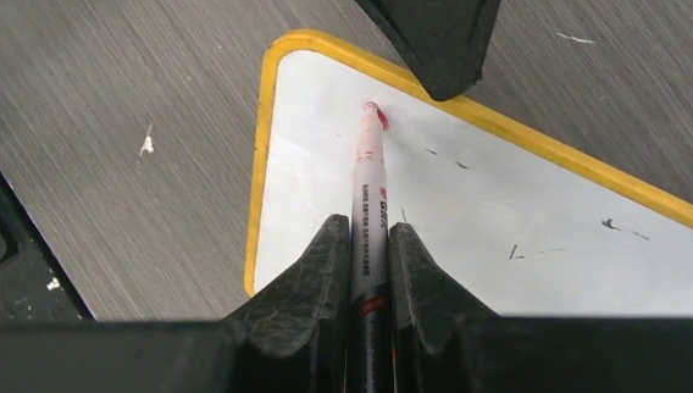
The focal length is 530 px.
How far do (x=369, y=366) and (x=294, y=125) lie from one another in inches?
4.33

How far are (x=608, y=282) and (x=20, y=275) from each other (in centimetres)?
37.7

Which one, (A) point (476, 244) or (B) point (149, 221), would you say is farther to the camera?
(B) point (149, 221)

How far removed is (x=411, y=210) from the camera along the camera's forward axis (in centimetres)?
20.1

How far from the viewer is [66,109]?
374mm

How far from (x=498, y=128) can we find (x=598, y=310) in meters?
0.09

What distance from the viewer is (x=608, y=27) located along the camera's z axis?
1.056 feet

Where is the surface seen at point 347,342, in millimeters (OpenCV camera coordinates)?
(0, 30, 111)

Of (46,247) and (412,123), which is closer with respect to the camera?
(412,123)

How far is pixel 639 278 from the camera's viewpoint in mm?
176

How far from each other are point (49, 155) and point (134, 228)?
8.0cm

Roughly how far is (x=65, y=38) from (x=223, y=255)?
0.19m

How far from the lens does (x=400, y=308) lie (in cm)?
8.8

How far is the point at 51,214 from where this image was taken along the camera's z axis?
1.245 feet

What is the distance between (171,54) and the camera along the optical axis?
14.26 inches

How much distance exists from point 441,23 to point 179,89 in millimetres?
263

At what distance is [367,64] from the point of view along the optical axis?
0.537ft

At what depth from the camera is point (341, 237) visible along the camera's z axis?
12.9 centimetres

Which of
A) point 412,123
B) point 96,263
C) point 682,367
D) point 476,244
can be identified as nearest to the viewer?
point 682,367

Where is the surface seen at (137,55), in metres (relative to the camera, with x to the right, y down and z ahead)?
(-0.142, -0.097, 0.365)

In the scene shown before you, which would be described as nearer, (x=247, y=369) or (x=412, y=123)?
(x=247, y=369)

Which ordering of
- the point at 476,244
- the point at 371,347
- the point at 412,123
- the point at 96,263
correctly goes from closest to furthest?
1. the point at 371,347
2. the point at 412,123
3. the point at 476,244
4. the point at 96,263

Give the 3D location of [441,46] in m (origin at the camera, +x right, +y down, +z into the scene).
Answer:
(0.027, -0.042, 0.144)
